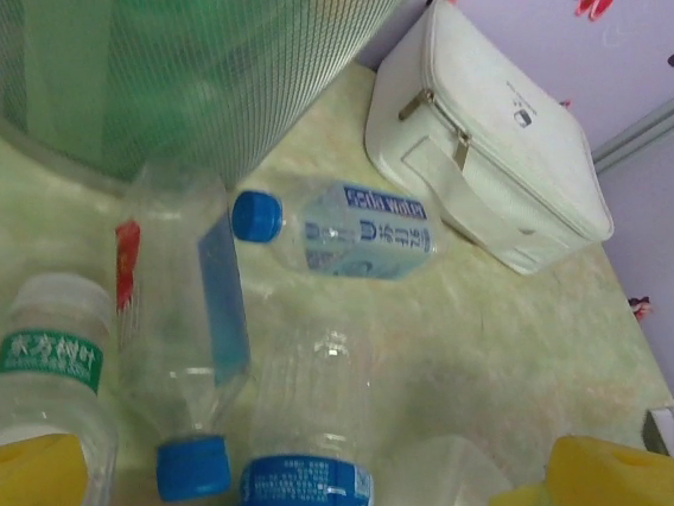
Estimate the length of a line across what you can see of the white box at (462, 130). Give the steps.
True span ≈ 28.5 cm
Edge pixels: (384, 58), (585, 244)
Apparent span = √((585 − 384)² + (244 − 58)²) = 274 px
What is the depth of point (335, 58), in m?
0.23
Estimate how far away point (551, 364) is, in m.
0.47
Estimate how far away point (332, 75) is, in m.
0.25
